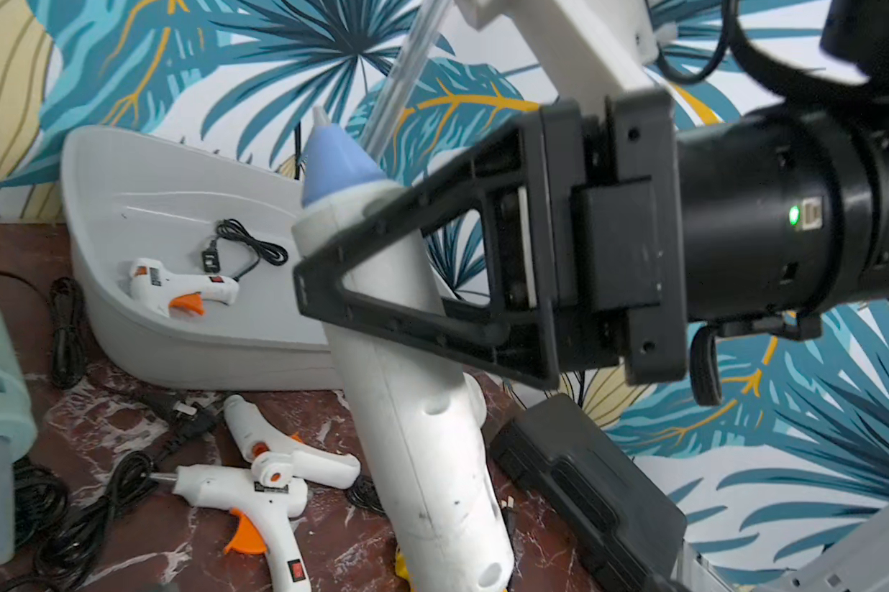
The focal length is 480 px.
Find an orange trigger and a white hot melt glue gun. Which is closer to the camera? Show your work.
Orange trigger: at (246, 543), depth ≈ 36.2 cm
White hot melt glue gun: at (160, 289), depth ≈ 48.9 cm
Compare the depths: 36.2 < 48.9
Answer: orange trigger
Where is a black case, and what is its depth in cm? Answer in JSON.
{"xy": [552, 450], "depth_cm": 59.0}
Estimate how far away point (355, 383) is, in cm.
16.0
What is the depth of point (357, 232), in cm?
14.0
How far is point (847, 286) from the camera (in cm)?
13.0
